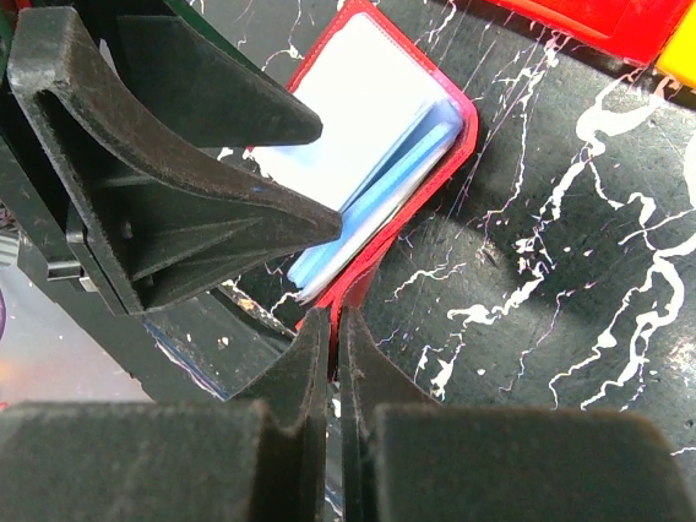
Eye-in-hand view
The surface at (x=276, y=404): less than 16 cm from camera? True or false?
True.
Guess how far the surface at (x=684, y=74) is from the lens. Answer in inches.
Looks like 6.0 in.
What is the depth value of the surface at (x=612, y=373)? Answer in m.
Estimated at 0.212 m.
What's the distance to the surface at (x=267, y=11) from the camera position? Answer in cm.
26.2 cm from the camera.
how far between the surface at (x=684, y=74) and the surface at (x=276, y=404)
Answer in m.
Straight line: 0.162 m.
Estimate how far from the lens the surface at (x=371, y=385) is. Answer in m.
Approximately 0.086 m.
